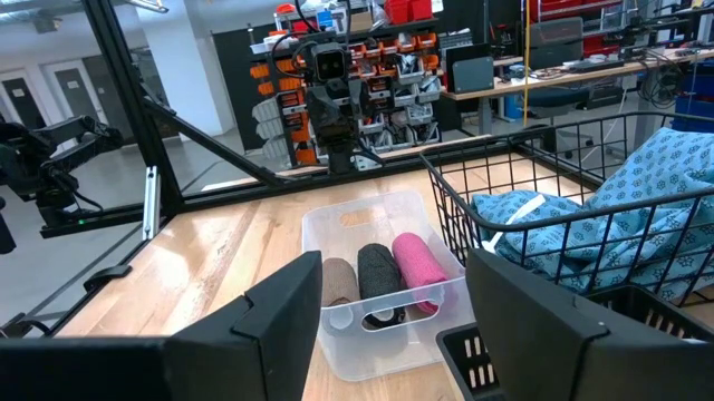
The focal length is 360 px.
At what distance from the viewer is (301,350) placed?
82 millimetres

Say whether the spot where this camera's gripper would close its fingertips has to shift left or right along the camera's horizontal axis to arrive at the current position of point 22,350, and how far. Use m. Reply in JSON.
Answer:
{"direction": "left", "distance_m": 0.042}

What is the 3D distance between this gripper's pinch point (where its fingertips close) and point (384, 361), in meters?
0.213

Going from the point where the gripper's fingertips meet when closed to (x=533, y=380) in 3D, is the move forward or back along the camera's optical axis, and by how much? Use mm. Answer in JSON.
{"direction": "back", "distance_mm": 38}

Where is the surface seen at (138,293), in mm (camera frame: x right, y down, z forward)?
(-302, 125, 492)

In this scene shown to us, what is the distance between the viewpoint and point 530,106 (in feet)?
8.919

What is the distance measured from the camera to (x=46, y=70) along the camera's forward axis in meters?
3.721

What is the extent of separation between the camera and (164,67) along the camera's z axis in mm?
4039

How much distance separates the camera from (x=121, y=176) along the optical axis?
316.6 cm

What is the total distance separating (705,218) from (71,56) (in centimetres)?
499.4

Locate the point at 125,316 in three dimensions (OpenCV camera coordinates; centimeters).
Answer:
(-28.8, 14.2, 44.2)

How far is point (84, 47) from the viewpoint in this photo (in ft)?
12.246

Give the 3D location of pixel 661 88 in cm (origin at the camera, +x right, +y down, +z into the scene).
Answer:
(217.8, -82.2, 256.4)

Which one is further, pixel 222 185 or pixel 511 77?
pixel 511 77

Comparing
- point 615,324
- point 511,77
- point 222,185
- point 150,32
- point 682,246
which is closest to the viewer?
point 615,324

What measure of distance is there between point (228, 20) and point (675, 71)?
3987 mm

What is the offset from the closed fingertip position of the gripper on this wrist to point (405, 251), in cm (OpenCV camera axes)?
(4.0, 3.4, 28.0)

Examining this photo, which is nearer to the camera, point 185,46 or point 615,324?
point 615,324

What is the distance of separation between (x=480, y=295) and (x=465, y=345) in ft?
0.645

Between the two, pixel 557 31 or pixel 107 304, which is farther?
pixel 557 31

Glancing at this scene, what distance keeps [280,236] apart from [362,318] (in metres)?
0.344

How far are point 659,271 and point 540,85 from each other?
7.364 feet

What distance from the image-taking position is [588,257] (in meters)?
0.269

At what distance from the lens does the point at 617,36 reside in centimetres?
288.3

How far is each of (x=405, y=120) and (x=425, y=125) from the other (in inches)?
5.68

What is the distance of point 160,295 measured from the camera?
47.6 cm

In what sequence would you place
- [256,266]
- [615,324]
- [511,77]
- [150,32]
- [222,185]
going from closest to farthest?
[615,324] < [256,266] < [222,185] < [511,77] < [150,32]
